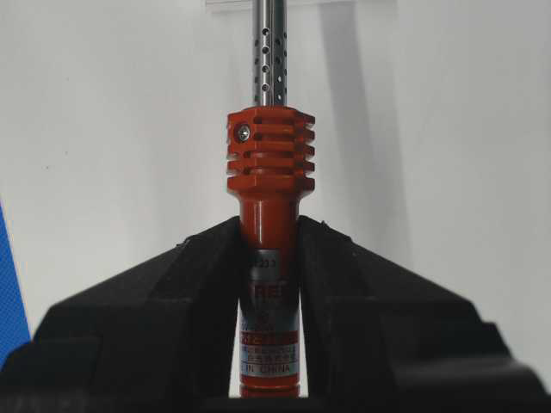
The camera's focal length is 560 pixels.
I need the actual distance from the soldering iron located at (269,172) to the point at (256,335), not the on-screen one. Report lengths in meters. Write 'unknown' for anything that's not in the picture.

0.043

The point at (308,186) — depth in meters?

0.153

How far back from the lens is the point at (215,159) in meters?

0.211

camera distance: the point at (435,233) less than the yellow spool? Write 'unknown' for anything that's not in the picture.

unknown

